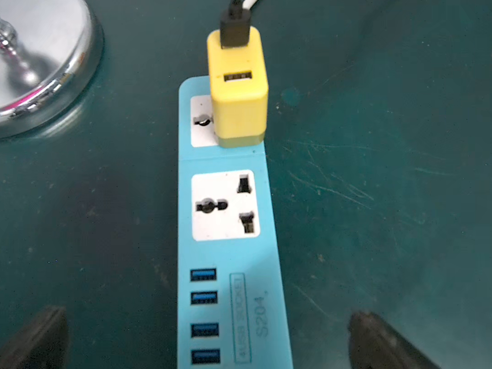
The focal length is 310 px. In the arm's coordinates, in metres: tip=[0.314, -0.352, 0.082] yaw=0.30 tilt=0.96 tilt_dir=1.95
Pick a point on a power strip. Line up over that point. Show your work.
Power strip: at (230, 268)
Spot straight below the gripper: (219, 329)
Gap right in the picture ≈ 0.006 m
Gap up in the picture ≈ 0.023 m
Picture right, in the arm's axes = (cos(yaw), sin(yaw)) = (cos(0.30), sin(0.30)) = (0.955, 0.296)
Picture up, in the arm's axes = (-sin(yaw), cos(yaw)) = (-0.296, 0.955)
Move = gap right · picture right + gap up · picture up = 0.006 · (0.955, 0.296) + 0.023 · (-0.296, 0.955) = (-0.001, 0.024) m
Goal = tip + move = (0.314, -0.352) + (-0.001, 0.024) = (0.313, -0.328) m
Length of the move = √((-0.001)² + 0.024²) = 0.024 m
Lined up before moving (within 0.02 m)? 0.024 ≥ 0.02, so no
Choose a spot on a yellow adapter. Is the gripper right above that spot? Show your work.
Yellow adapter: at (237, 88)
Spot straight below the gripper: (219, 329)
Gap right in the picture ≈ 0.013 m
Gap up in the picture ≈ 0.086 m
Picture right, in the arm's axes = (cos(yaw), sin(yaw)) = (cos(0.30), sin(0.30)) = (0.955, 0.296)
Picture up, in the arm's axes = (-sin(yaw), cos(yaw)) = (-0.296, 0.955)
Move = gap right · picture right + gap up · picture up = 0.013 · (0.955, 0.296) + 0.086 · (-0.296, 0.955) = (-0.013, 0.086) m
Goal = tip + move = (0.314, -0.352) + (-0.013, 0.086) = (0.301, -0.266) m
Length of the move = √((-0.013)² + 0.086²) = 0.087 m
Lined up (within 0.02 m)? 0.087 ≥ 0.02, so no
